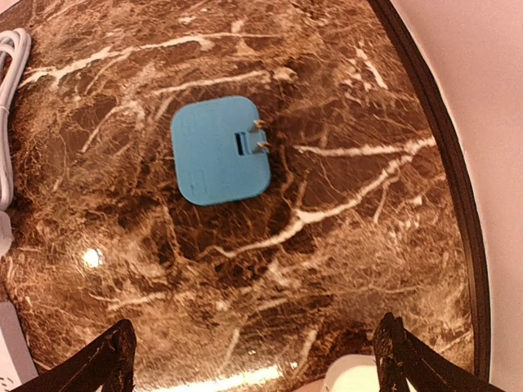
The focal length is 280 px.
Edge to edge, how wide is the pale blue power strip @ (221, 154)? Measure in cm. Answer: 5.6 centimetres
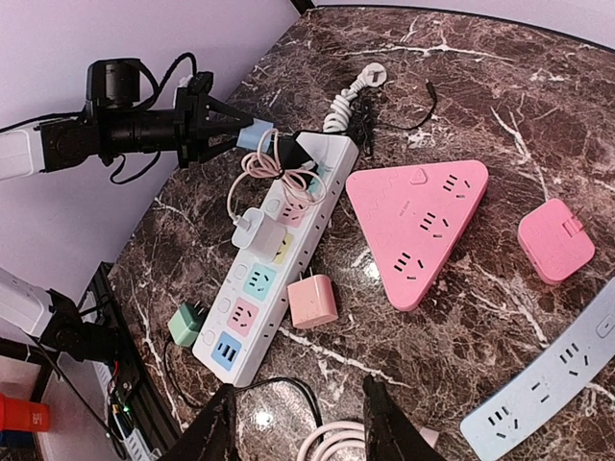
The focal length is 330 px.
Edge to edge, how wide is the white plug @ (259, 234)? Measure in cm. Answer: 3.8 centimetres
